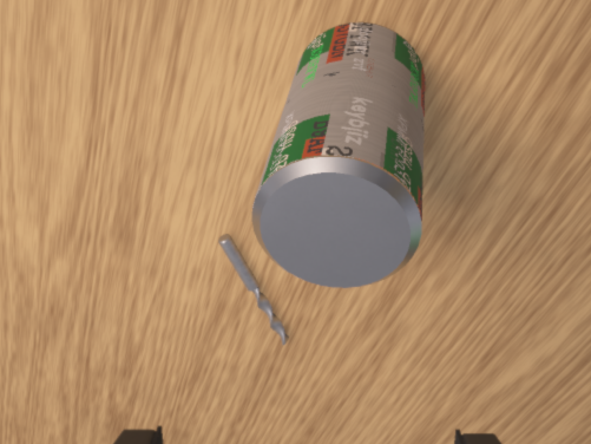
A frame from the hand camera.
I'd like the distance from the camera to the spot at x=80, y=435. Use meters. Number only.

0.629

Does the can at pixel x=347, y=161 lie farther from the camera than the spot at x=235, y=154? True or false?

False

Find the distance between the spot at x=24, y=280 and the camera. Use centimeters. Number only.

49.6

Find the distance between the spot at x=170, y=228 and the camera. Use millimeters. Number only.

439

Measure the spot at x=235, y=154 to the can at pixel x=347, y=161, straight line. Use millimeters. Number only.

163

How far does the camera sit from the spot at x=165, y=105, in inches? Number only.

14.9

